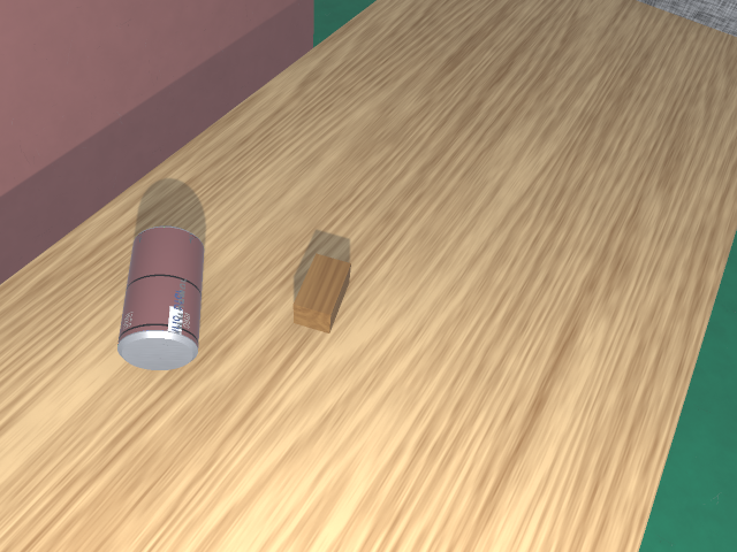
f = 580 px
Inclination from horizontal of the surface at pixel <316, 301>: 0°
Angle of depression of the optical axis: 53°
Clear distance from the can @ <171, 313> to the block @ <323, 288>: 8.4 centimetres
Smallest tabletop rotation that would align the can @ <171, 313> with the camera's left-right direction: 83°
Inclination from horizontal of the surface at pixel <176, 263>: 27°
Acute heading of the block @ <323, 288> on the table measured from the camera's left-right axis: 74°
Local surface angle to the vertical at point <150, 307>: 85°
